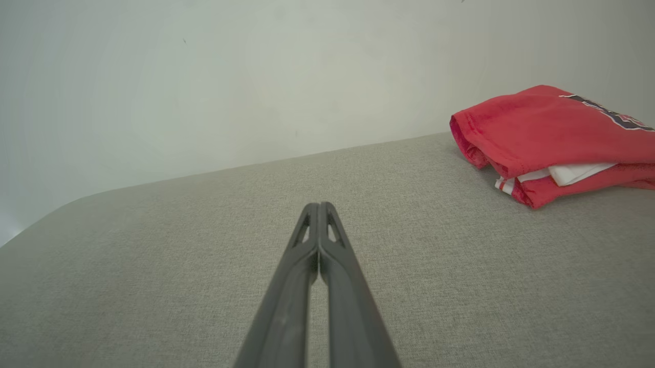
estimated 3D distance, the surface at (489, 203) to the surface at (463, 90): 16.0 in.
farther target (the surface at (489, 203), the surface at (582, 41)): The surface at (582, 41).
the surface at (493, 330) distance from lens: 6.4 in.
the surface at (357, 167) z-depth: 14.8 in.
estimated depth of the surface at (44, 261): 13.0 in.
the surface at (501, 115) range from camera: 12.3 in.
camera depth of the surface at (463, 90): 21.7 in.
